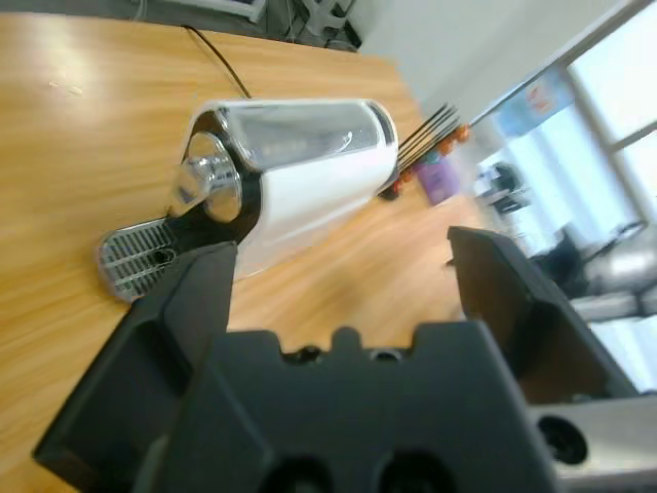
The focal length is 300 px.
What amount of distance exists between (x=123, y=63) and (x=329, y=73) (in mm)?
453

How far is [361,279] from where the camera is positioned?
1.770ft

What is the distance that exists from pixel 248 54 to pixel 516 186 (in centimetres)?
227.2

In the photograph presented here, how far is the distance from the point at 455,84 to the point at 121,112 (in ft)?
8.21

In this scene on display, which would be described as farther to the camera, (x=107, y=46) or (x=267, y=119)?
(x=107, y=46)

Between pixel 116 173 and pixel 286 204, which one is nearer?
pixel 286 204

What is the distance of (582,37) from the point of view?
5.920 feet

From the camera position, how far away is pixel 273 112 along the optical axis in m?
0.24

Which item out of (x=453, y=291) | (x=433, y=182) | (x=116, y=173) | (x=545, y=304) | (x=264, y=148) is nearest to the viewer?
(x=545, y=304)

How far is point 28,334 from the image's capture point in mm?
258

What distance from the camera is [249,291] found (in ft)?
1.32

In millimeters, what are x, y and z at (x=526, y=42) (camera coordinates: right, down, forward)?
(1230, -1443, 1930)

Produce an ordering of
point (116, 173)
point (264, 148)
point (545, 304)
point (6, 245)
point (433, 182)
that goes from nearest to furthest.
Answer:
point (545, 304) < point (264, 148) < point (6, 245) < point (116, 173) < point (433, 182)

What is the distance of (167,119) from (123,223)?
174 mm

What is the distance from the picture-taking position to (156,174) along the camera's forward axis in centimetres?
38.1

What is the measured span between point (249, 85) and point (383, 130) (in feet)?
1.12

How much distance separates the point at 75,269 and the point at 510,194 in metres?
2.47

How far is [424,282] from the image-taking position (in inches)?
25.68

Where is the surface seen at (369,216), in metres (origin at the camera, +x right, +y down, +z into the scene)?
(0.068, -0.102, 0.617)

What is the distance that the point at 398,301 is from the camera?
1.904 feet

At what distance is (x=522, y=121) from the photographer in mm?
2145

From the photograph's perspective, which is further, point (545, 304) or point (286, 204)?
point (286, 204)

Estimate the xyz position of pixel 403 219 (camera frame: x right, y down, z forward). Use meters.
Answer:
(0.156, -0.107, 0.692)
